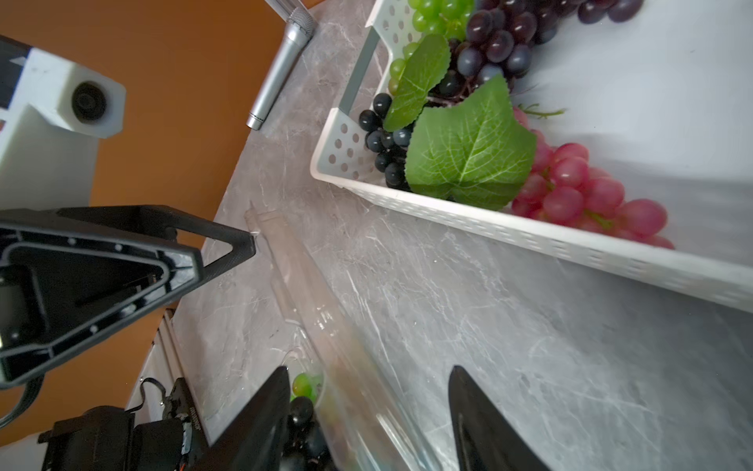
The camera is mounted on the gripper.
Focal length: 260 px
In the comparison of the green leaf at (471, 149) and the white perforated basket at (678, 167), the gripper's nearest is the green leaf.
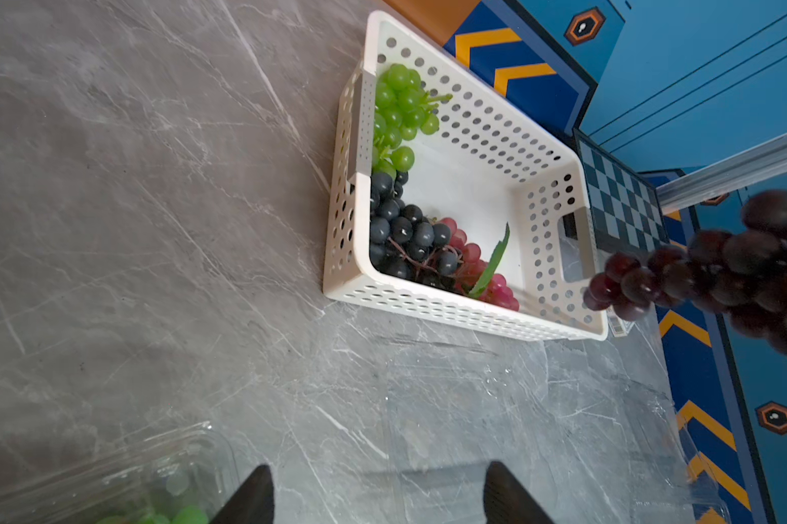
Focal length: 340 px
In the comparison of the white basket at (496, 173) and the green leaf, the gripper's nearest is the green leaf.
